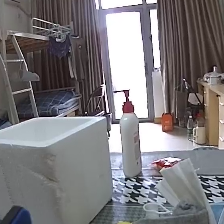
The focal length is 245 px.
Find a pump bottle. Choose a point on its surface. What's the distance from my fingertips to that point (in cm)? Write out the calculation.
Where the fingertips would meet: at (130, 206), depth ≈ 12.9 cm
Pump bottle: at (130, 139), depth ≈ 53.6 cm
Forward = object depth − fingertip depth = 53.6 − 12.9 = 40.7 cm
Right of the fingertips ≈ 0.3 cm
Down from the fingertips ≈ -3.7 cm
Distance = √(forward² + right² + down²) = √(40.7² + 0.3² + (-3.7)²) = 40.9 cm
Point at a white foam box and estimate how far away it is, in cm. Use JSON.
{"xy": [49, 176], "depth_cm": 31.1}
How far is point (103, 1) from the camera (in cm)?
382.6
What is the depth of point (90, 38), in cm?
383.8
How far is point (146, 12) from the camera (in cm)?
376.7
